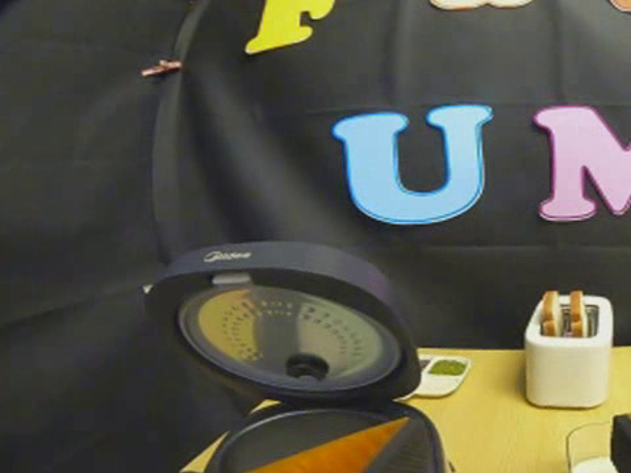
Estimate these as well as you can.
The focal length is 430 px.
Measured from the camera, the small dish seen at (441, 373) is 735 millimeters away.
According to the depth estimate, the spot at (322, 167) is 944 millimeters from the camera.
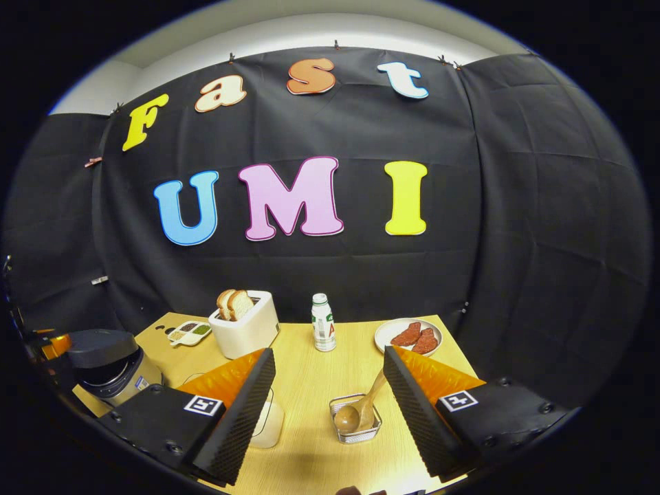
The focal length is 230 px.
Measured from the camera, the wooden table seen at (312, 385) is 435 millimeters away.
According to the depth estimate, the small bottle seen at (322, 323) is 551 millimeters from the camera.
